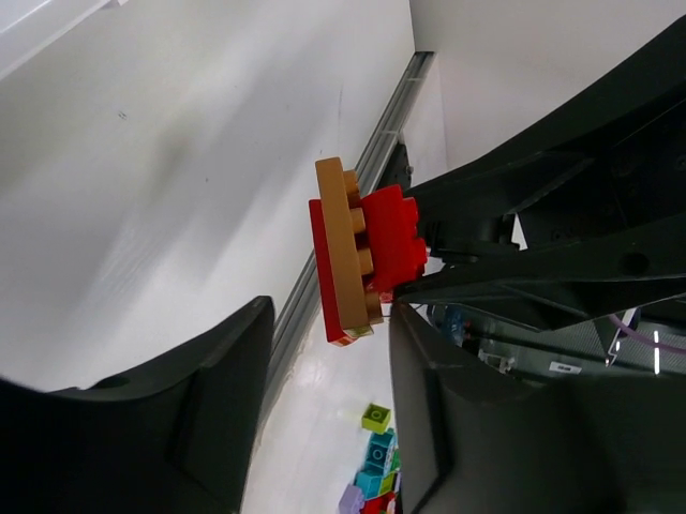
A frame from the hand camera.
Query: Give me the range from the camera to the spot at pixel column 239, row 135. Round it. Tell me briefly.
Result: Estimated at 11 inches.
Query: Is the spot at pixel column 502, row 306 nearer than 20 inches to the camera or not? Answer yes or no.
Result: Yes.
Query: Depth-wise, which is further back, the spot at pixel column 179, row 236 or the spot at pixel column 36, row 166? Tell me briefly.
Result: The spot at pixel column 179, row 236.
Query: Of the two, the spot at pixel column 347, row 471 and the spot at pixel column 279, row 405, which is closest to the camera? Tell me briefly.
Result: Closer: the spot at pixel column 279, row 405
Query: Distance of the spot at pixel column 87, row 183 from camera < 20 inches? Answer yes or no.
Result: Yes.
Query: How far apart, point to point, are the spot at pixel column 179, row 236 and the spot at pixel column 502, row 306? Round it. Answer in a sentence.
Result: I'd say 7 inches.
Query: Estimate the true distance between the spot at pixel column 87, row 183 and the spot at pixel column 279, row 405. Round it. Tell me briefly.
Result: Straight line: 9 inches.
